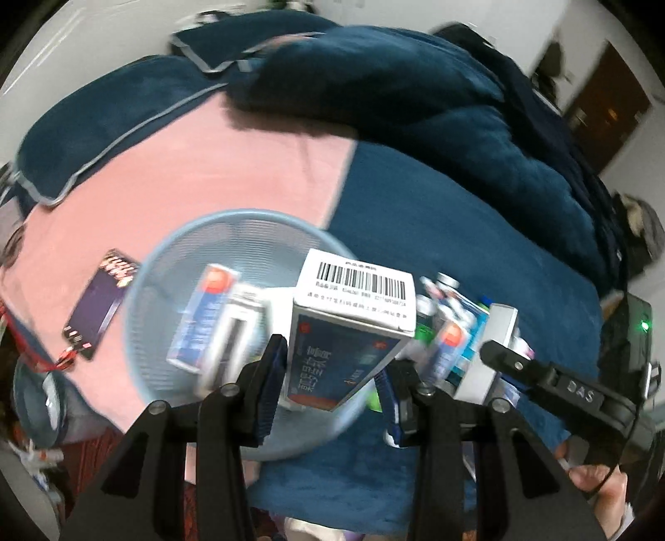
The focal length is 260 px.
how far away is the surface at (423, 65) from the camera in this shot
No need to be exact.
356 millimeters or so.
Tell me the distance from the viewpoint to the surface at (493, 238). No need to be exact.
Estimated at 503 millimeters.
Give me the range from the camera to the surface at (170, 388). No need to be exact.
The surface at (170, 388) sits about 190 millimeters away.
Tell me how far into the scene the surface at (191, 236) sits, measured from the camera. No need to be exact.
247 millimeters or so.
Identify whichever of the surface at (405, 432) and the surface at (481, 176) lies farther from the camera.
It would be the surface at (481, 176).
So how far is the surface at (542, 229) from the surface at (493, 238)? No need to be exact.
The distance is about 203 millimeters.
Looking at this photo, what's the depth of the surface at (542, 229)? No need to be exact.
It's about 513 millimeters away.
